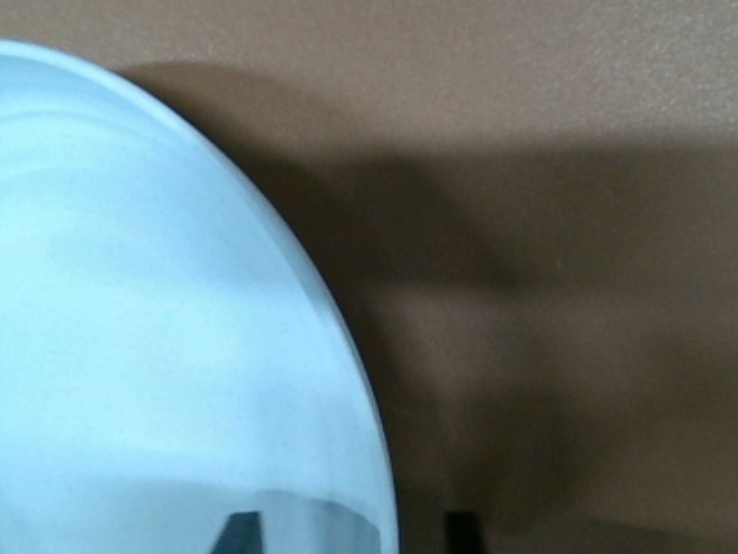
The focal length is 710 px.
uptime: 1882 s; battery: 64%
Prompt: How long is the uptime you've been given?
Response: 1882 s

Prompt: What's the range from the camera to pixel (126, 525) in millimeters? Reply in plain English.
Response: Close to 198 mm.

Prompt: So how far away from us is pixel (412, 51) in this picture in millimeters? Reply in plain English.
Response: Roughly 147 mm from the viewpoint.

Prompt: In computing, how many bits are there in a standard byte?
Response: eight

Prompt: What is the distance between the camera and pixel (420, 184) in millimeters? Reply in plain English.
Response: It's 152 mm away.

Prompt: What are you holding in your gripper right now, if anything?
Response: nothing

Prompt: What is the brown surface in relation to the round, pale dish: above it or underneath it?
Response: underneath it

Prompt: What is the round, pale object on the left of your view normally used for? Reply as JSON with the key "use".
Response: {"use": "serving or holding food"}

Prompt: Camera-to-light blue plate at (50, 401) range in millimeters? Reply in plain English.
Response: The light blue plate at (50, 401) sits about 201 mm away.

